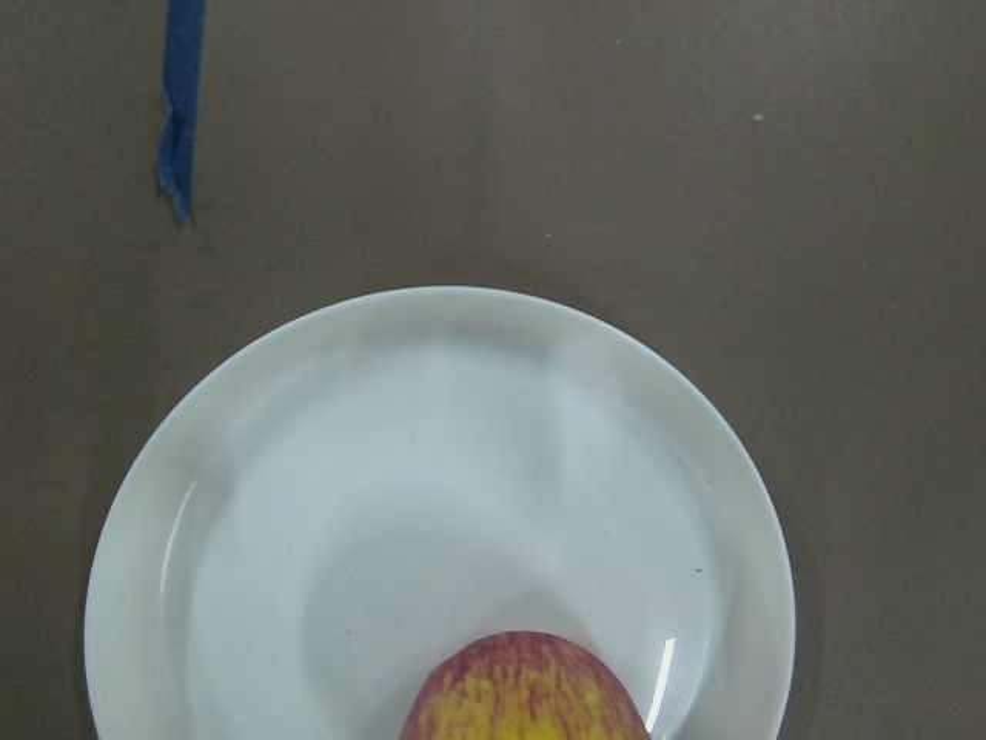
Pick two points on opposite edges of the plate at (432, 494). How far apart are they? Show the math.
Real span ≈ 17.3 cm
Edges: (110, 513), (774, 513)
Span in pixels = 774 - 110 = 664 px
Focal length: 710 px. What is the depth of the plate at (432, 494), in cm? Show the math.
Distance from the camera = focal length × real span / span in pixels = 710 × 17.3 / 664 = 18.5 cm
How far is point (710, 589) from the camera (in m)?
0.20
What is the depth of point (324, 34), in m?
0.20
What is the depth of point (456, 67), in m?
0.20
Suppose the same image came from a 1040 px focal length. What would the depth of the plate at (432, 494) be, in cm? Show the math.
Distance from the camera = focal length × real span / span in pixels = 1040 × 17.3 / 664 = 27.1 cm
